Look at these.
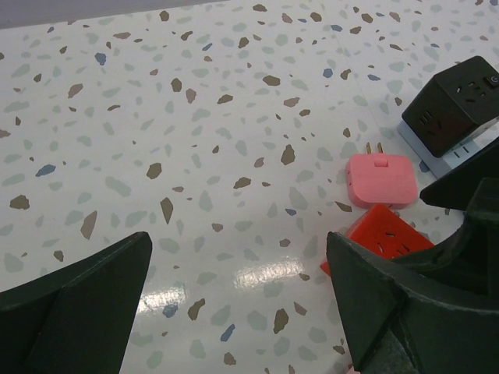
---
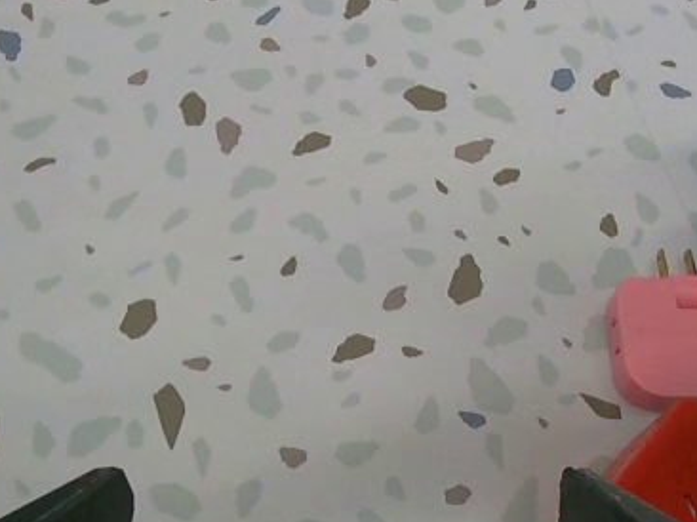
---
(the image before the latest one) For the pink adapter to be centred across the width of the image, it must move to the left.
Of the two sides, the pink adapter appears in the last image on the right.
